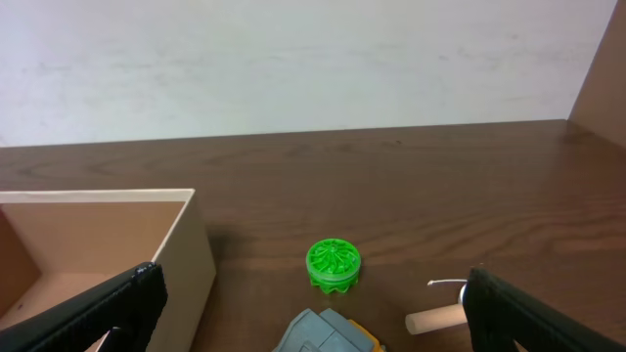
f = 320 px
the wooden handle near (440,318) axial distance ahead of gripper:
112 mm
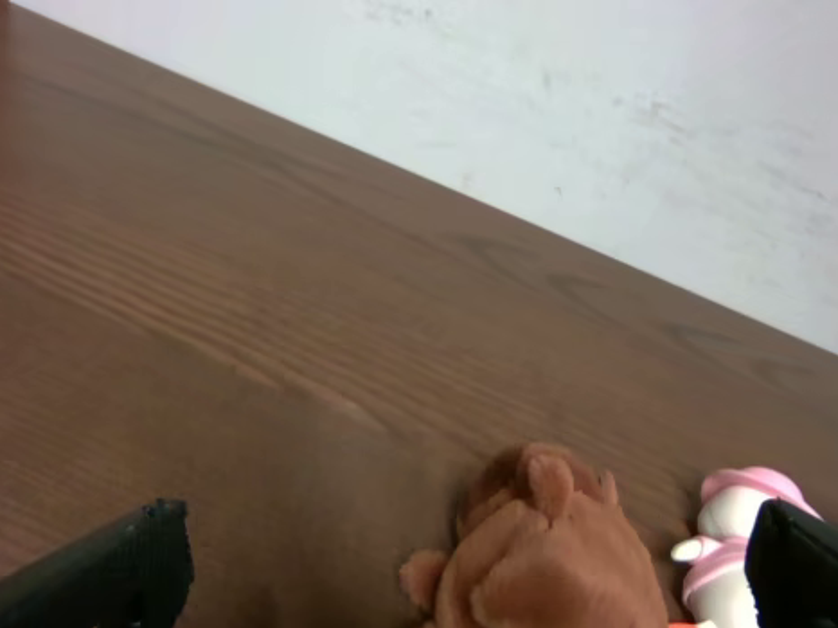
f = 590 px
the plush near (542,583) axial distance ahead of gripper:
56 mm
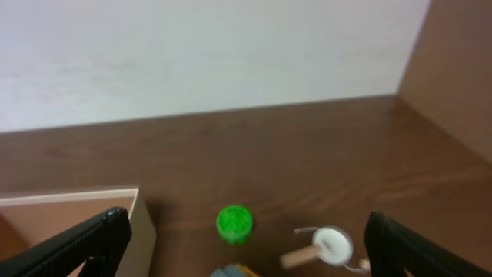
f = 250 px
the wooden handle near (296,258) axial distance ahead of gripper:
155 mm
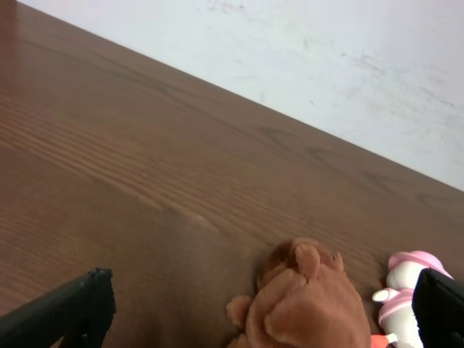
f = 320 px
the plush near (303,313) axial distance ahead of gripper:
56 mm
